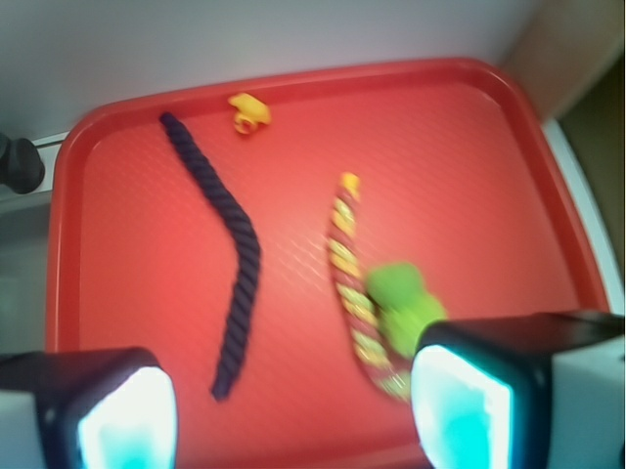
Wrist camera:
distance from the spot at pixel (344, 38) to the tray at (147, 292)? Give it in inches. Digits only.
10
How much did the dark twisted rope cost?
Can't tell from the photo.
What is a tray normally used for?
A tray is normally used for carrying or holding items.
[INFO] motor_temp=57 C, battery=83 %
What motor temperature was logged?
57 C
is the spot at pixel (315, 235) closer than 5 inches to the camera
Nope
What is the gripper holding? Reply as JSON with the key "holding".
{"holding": null}
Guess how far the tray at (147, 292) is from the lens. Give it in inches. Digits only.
9
